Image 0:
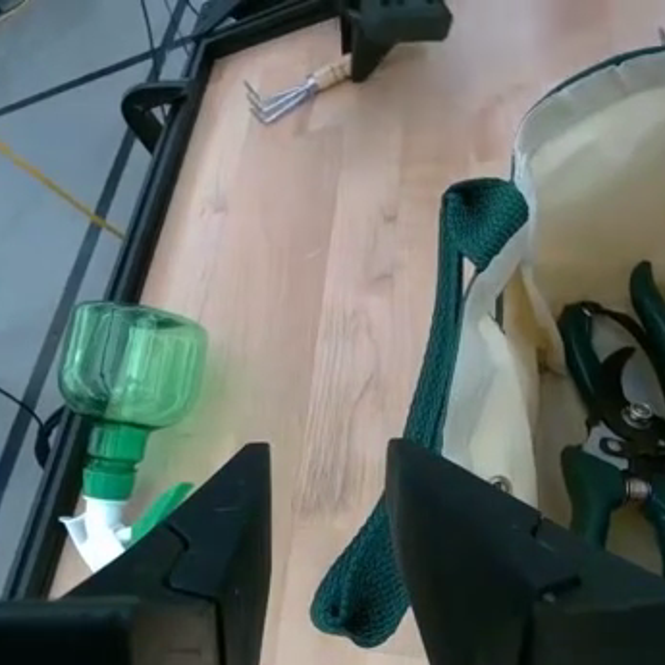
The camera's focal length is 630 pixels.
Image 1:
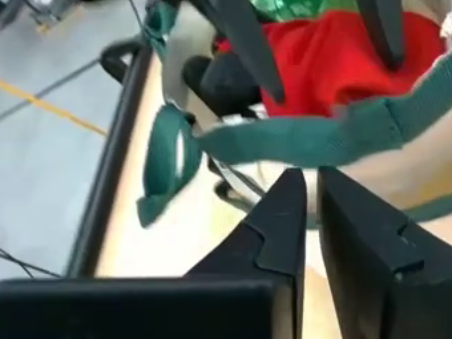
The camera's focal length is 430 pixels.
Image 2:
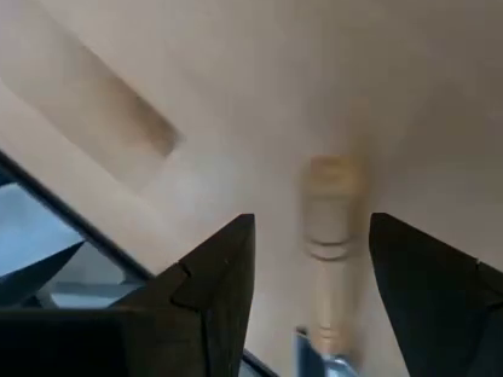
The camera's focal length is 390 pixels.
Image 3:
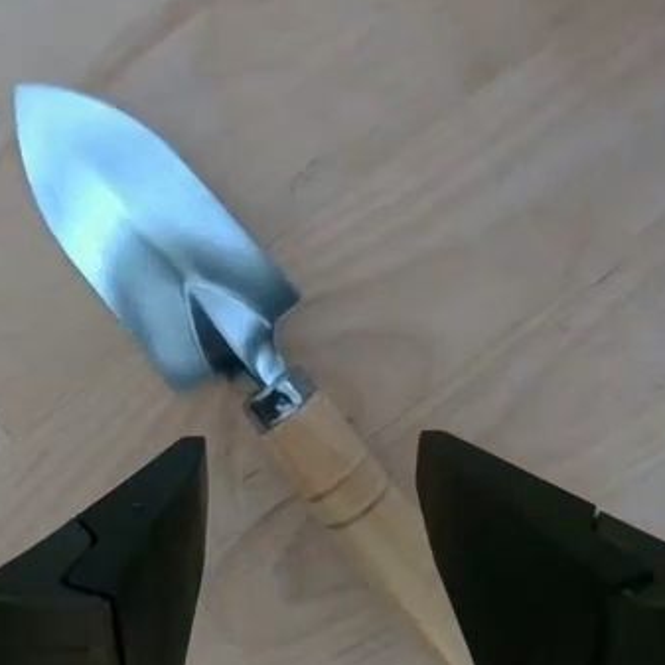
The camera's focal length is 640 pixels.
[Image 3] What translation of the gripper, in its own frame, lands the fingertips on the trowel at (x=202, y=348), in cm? About 1.9 cm to the left, 1.3 cm up and 1.7 cm forward.
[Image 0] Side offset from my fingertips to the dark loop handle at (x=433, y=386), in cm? For the dark loop handle at (x=433, y=386): 3.7 cm to the right.
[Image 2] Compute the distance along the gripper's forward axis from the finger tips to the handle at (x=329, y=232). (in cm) 2.3 cm in the pointing direction.
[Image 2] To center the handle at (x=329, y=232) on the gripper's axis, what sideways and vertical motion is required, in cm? I'd say 0.9 cm to the right and 1.5 cm down.
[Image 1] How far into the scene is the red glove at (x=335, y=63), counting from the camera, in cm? About 14.9 cm.
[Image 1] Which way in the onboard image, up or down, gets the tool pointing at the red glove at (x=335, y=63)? Up, in its own frame.
